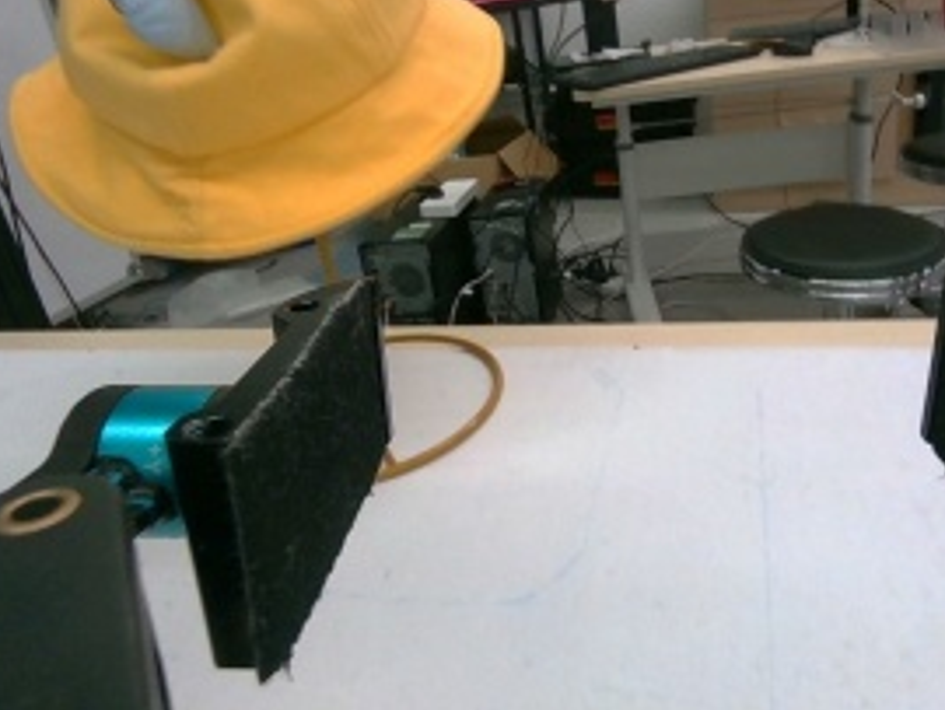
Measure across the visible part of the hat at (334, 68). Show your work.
Physical span ≈ 20.5 cm
Opposite edges: (36, 68), (502, 68)
Apparent span = 502 - 36 = 466 px
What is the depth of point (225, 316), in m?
2.326
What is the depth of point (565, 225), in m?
2.634
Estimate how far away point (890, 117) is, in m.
2.400
